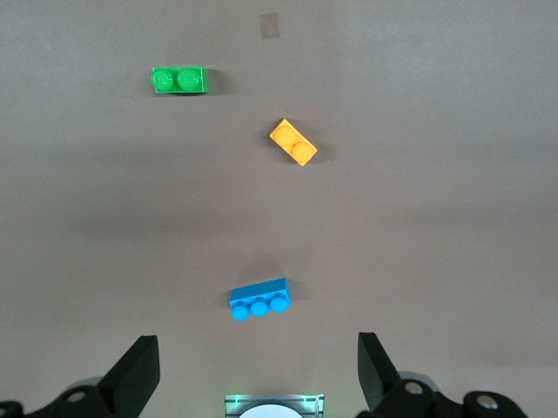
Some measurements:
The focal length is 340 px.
Estimate depth: the point at (39, 199). Give it in centimeters. Tell me briefly.
Answer:
51.5 cm.
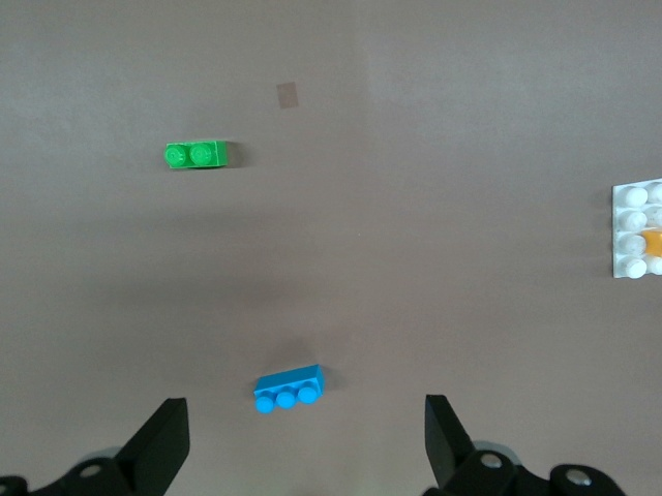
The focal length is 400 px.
Estimate depth: the point at (546, 249). Give it in centimeters. Tell me briefly.
Answer:
54.2 cm.
